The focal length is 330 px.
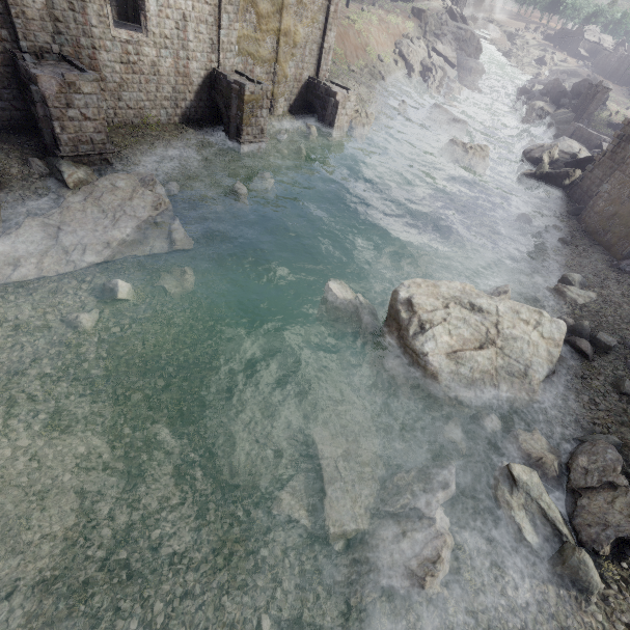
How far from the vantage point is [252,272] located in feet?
50.9

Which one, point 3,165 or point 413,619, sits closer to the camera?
point 413,619

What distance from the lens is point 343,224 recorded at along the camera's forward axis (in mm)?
20303

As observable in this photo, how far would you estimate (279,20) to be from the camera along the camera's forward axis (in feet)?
71.1

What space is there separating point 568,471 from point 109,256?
17553 mm

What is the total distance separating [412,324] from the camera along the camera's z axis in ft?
37.9

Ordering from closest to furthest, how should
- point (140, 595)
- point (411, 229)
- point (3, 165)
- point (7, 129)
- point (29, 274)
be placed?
point (140, 595)
point (29, 274)
point (3, 165)
point (7, 129)
point (411, 229)

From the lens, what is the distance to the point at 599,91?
4071 cm

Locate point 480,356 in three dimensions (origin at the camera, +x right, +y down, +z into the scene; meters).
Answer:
(5.79, 1.45, 11.53)

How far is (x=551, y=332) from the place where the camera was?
40.6ft

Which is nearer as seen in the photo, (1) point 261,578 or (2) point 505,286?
(1) point 261,578

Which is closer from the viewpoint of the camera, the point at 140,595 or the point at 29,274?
the point at 140,595

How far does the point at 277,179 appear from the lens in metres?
21.3

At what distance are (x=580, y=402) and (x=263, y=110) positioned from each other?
73.7ft

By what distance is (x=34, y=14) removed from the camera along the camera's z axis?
13.6 m

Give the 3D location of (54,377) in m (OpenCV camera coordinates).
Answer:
(-7.87, 1.88, 10.20)

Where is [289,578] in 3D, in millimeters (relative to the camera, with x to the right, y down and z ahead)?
(-624, 6378, 8046)

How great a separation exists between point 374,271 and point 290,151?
12.4 meters

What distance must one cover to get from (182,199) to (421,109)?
35866mm

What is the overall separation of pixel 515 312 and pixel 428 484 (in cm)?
689

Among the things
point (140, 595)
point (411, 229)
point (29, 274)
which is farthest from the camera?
point (411, 229)

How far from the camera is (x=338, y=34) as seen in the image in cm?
3949

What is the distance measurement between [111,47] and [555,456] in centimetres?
2521
